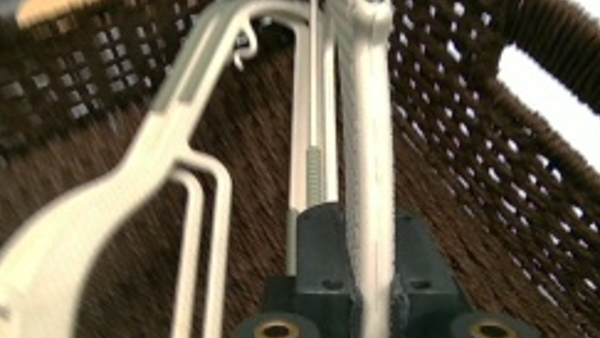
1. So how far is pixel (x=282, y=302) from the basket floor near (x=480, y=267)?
The estimated distance from the basket floor near (x=480, y=267) to pixel (x=282, y=302) is 18.8 centimetres.
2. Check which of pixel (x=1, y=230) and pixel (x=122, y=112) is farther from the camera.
Between pixel (x=1, y=230) and pixel (x=122, y=112), the more distant from the lens is pixel (x=122, y=112).
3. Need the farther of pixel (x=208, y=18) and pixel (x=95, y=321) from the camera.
Comparing pixel (x=95, y=321) and pixel (x=208, y=18), the more distant object is pixel (x=208, y=18).
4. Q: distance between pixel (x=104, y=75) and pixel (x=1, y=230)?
Pixel (x=104, y=75) and pixel (x=1, y=230) sit about 9.7 centimetres from each other.
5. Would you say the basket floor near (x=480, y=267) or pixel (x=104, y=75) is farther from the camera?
As for the basket floor near (x=480, y=267) and pixel (x=104, y=75), the farther away is pixel (x=104, y=75).
